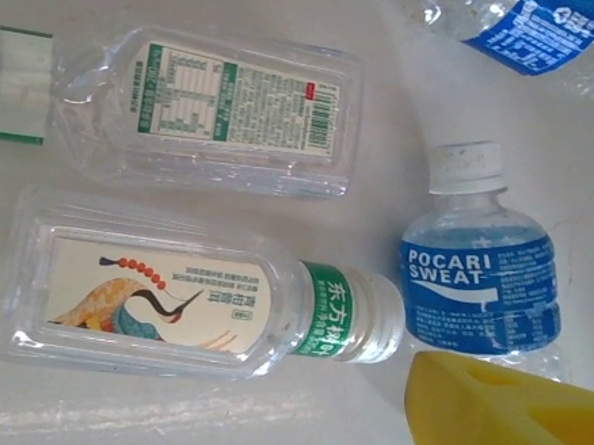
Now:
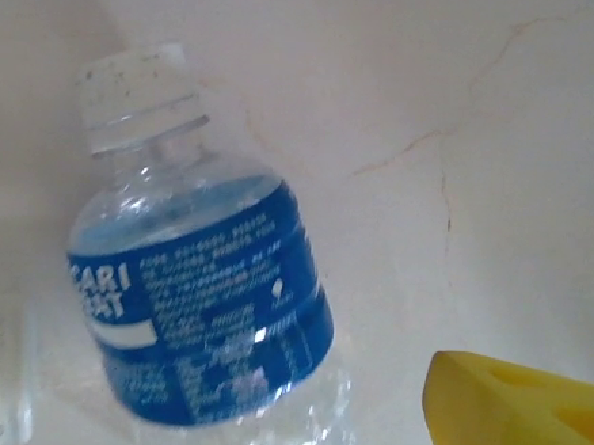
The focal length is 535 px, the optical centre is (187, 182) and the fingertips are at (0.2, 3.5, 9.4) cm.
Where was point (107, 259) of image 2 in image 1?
[474, 251]
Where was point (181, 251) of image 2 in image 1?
[520, 252]
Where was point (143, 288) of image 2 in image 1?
[498, 268]
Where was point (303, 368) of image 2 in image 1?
[558, 330]
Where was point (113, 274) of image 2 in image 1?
[478, 260]
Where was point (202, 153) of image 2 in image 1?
[498, 207]
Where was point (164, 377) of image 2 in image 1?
[494, 321]
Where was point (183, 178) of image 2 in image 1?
[487, 217]
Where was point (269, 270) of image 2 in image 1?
[551, 271]
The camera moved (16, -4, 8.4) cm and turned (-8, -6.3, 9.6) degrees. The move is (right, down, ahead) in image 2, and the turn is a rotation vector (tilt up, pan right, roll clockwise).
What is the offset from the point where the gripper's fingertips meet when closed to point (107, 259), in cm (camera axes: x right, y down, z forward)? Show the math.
Match in image 1: (474, 251)
Lens distortion: small
With the camera's turn undone = (474, 251) rotated by (8, 6.3, -9.6) degrees = (556, 121)
Disparity in x = 556 - 107 = 449 px
Pixels from centre = 556 - 187 = 369 px
Depth = (focal length * move right - pixels from centre * move ahead) / disparity = (535 * 16 - 369 * 8.4) / 449 = (8560 - 3099.6) / 449 = 5460.4 / 449 = 12.2 cm
Right of the camera = (x - centre x) * depth / focal length = (107 - 187) * 12.2 / 535 = -1.8 cm
Down from the camera = (y - centre y) * depth / focal length = (259 - 182) * 12.2 / 535 = 1.8 cm
Offset = (right, down, depth) - fingertips = (-1.8, 1.8, 12.2) - (0.2, 3.5, 9.4) = (-2.0, -1.7, 2.8) cm
Is that point where the fingertips would close? no
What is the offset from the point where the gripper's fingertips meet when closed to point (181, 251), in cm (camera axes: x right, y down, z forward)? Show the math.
Match in image 1: (520, 252)
Lens distortion: small
With the camera's turn undone = (520, 252) rotated by (8, 6.3, -9.6) degrees = (609, 114)
Disparity in x = 609 - 181 = 428 px
Pixels from centre = 609 - 187 = 422 px
Depth = (focal length * move right - pixels from centre * move ahead) / disparity = (535 * 16 - 422 * 8.4) / 428 = (8560 - 3544.8) / 428 = 5015.2 / 428 = 11.7 cm
Right of the camera = (x - centre x) * depth / focal length = (181 - 187) * 11.7 / 535 = -0.1 cm
Down from the camera = (y - centre y) * depth / focal length = (251 - 182) * 11.7 / 535 = 1.5 cm
Offset = (right, down, depth) - fingertips = (-0.1, 1.5, 11.7) - (0.2, 3.5, 9.4) = (-0.3, -2.0, 2.3) cm
Is that point where the fingertips would close? no
